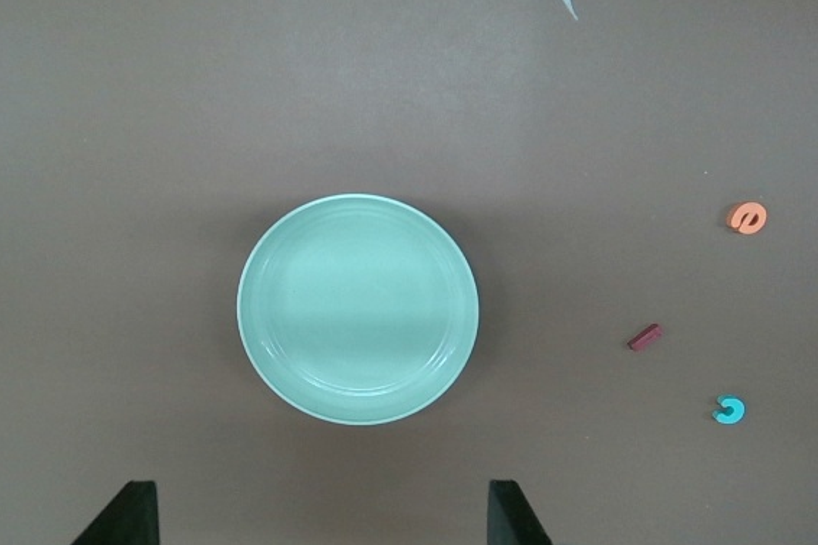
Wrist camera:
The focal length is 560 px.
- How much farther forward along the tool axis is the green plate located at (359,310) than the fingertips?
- 316 mm.
